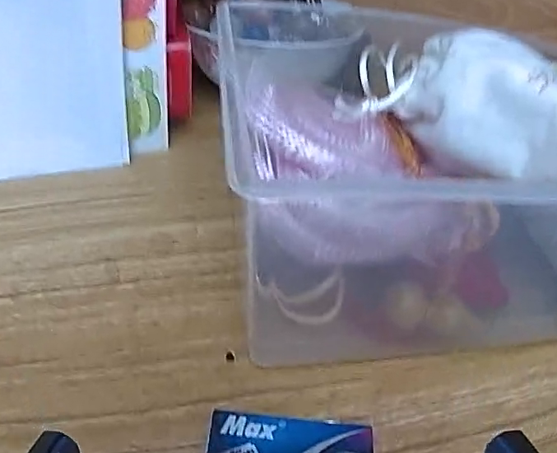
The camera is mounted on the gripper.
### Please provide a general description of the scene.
The photo shows a wooden surface bearing a translucent plastic container with several items inside, including a pale drawstring bag and something pink and shiny. Papers and a red object lie toward the upper left, and part of a dark blue printed package appears near the bottom. The image is somewhat blurred.

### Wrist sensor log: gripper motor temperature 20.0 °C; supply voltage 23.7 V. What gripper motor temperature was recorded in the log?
The recorded gripper motor temperature was 20.0 °C.

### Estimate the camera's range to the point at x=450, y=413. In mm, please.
It's 148mm away.

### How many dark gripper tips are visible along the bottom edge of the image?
Two gripper tips

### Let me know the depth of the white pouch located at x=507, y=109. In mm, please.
The white pouch located at x=507, y=109 sits about 149mm away.

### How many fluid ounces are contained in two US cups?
16 US fluid ounces

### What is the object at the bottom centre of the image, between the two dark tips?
A dark blue package labelled "Max"

